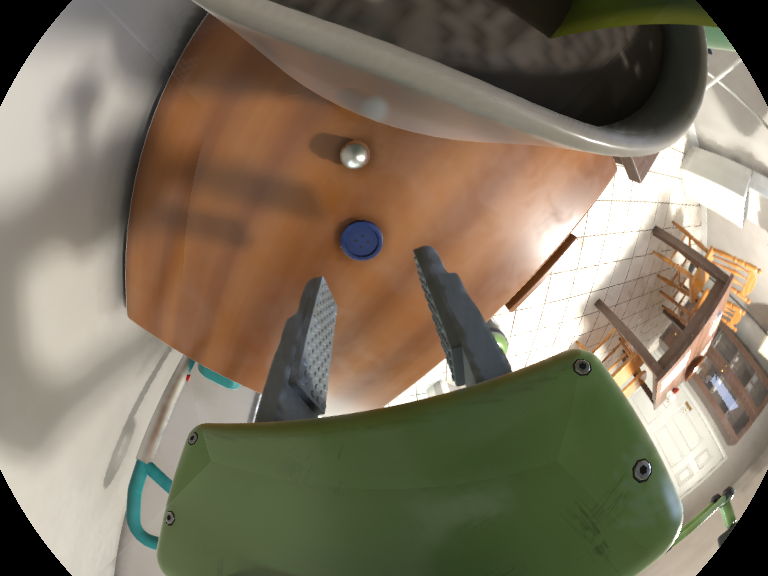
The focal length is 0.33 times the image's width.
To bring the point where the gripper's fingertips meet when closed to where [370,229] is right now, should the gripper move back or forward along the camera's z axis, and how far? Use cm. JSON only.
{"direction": "forward", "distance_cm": 2.4}

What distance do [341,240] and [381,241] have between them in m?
0.03

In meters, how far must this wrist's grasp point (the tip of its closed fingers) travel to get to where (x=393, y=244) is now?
0.04

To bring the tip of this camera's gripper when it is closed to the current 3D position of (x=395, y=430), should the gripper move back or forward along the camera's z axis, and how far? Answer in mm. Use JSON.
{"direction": "back", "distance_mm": 104}

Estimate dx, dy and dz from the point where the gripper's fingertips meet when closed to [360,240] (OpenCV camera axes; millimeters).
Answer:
(-10, -23, 28)

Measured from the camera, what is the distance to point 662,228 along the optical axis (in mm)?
1065

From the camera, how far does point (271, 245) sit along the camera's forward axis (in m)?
0.17

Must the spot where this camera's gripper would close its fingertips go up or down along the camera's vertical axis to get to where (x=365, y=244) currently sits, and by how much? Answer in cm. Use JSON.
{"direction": "up", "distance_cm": 2.0}

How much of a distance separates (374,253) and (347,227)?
0.088 feet

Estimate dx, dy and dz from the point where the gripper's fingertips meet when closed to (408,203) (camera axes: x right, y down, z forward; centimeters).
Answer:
(2.3, -4.7, 2.0)

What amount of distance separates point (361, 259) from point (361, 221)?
0.03 meters

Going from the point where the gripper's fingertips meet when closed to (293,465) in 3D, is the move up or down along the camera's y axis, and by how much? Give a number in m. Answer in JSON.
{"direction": "down", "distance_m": 0.044}

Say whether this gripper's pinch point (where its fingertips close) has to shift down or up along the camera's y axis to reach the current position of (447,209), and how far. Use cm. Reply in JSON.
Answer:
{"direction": "up", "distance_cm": 4.5}

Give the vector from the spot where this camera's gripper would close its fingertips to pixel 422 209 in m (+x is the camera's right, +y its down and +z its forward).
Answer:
(0.033, -0.044, 0.022)

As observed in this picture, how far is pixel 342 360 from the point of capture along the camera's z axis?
0.797 ft

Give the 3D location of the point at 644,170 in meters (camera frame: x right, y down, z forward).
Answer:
(0.310, -0.140, 0.166)

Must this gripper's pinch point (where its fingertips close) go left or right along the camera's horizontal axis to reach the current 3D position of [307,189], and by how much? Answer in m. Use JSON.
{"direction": "left", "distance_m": 0.044}

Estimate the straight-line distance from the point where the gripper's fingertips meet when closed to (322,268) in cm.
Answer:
5.8

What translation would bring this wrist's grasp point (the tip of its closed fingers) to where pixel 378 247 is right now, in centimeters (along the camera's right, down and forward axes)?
(0.3, -1.8, 3.0)

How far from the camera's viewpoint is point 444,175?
0.16 metres
